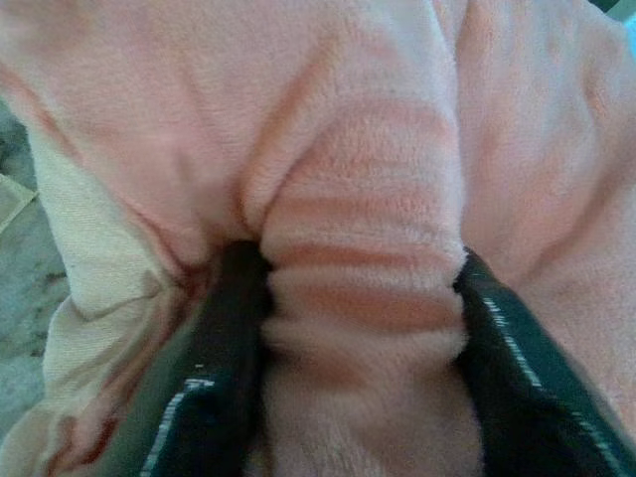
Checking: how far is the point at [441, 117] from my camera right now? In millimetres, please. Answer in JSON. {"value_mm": 73}
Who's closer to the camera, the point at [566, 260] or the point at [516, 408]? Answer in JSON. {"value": "point at [516, 408]"}
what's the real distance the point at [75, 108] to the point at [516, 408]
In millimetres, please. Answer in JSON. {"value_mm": 84}
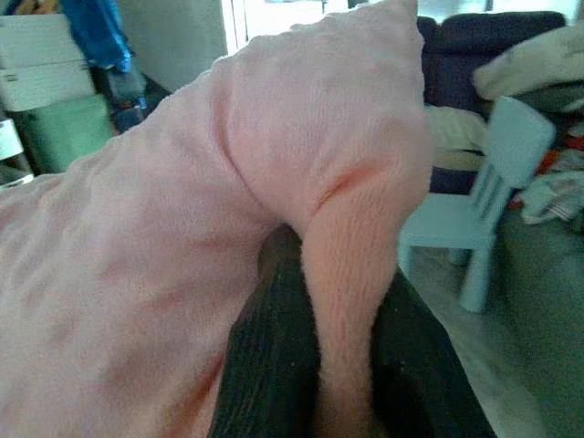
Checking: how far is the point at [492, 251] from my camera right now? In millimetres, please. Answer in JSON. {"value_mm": 1041}
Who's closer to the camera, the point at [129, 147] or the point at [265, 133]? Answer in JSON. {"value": "point at [265, 133]"}
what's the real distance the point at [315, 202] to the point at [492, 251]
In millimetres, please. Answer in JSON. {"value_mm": 1119}
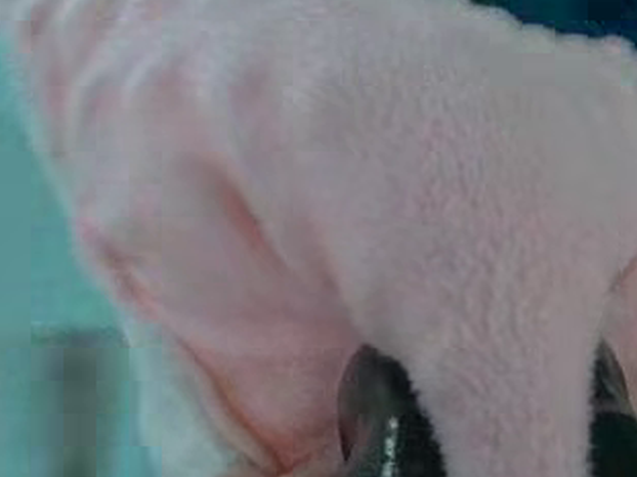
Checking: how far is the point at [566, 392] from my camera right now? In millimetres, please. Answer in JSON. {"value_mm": 61}
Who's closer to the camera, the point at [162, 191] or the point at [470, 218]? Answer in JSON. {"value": "point at [470, 218]"}
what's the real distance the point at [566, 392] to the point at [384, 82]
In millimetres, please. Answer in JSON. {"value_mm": 37}
